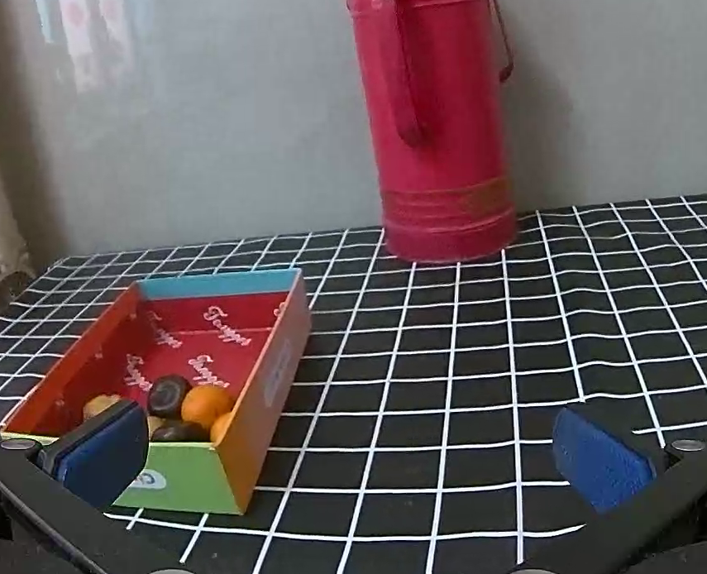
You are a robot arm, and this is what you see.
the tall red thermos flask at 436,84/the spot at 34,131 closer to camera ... tall red thermos flask at 436,84
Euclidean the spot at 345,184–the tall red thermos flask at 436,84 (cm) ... 23.6
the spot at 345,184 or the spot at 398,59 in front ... spot at 398,59
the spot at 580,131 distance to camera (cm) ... 68.1
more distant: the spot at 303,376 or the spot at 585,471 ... spot at 303,376
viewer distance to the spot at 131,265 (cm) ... 76.8
